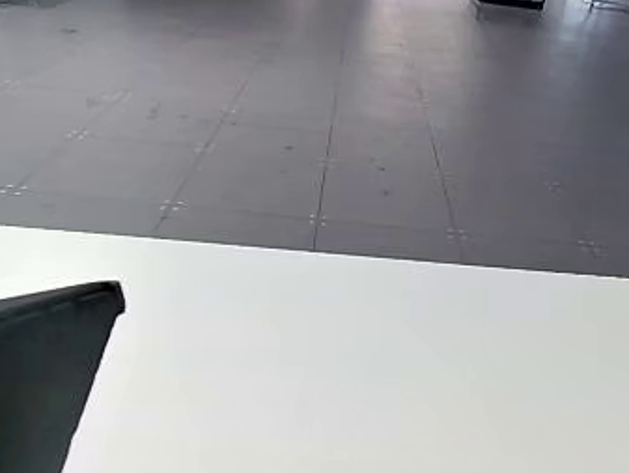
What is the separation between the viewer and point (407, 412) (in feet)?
1.13

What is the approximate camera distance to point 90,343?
0.315 feet

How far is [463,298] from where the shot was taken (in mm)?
443

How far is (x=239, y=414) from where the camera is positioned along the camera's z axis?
0.34m

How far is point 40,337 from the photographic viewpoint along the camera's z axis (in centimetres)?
8.4

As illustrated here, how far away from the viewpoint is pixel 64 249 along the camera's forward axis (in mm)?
481

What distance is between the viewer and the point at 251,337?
15.68 inches

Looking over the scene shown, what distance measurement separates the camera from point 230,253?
48.8cm

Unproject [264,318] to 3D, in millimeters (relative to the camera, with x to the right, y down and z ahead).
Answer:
(-35, 60, 417)

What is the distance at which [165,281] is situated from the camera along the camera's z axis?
45.0 centimetres

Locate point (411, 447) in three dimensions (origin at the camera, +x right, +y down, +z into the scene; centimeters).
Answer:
(5.6, 12.3, 32.2)

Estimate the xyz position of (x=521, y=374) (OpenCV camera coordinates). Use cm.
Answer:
(14.3, 9.6, 37.2)
